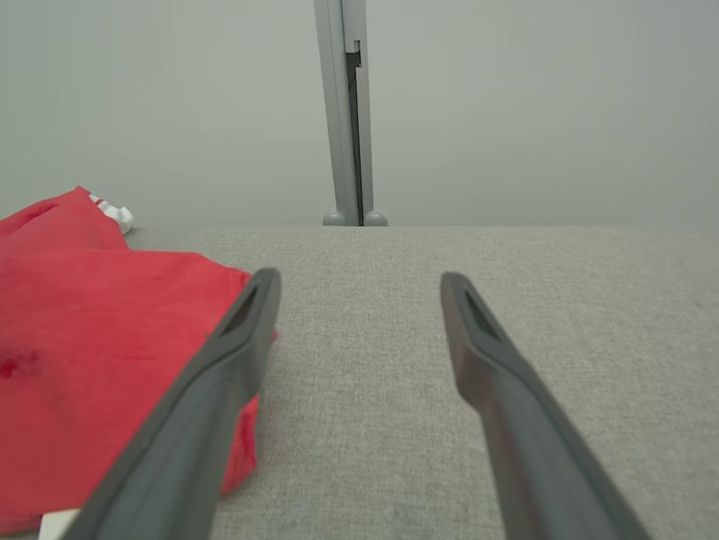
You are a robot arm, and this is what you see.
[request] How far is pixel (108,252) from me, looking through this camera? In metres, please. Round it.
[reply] Depth: 0.24 metres.
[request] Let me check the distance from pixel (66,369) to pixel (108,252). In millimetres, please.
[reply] Estimated: 80 millimetres.
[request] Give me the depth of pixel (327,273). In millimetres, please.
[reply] About 309 millimetres from the camera.
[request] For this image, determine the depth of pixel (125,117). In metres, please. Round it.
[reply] Its depth is about 0.65 metres.
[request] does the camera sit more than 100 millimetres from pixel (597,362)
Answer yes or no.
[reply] Yes.
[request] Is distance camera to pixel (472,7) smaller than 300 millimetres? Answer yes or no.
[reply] No.
